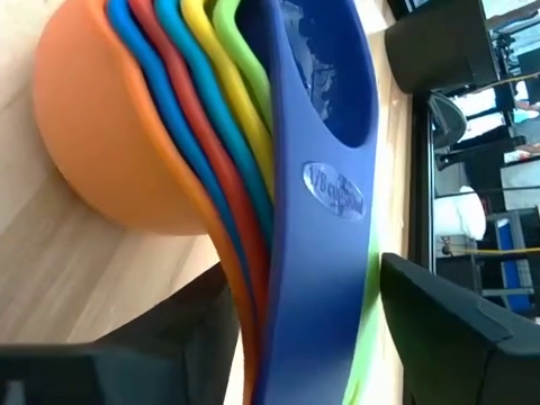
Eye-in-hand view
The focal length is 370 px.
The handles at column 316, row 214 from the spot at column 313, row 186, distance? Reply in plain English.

The direct distance between the handles at column 316, row 214 and the spot at column 313, row 186 works out to 0.5 centimeters.

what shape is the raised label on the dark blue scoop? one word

Oval

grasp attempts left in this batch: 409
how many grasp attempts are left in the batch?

409 grasp attempts

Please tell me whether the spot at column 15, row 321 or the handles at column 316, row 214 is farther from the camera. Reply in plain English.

Of the two, the spot at column 15, row 321 and the handles at column 316, row 214, the farther is the spot at column 15, row 321.

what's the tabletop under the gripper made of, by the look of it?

It looks like light-coloured wood.

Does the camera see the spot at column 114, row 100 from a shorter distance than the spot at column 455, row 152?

yes

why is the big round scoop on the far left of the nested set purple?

It isn't purple, the scoop on the far left is orange.

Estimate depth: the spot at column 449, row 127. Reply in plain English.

The distance between the lens and the spot at column 449, row 127 is 48.2 centimeters.

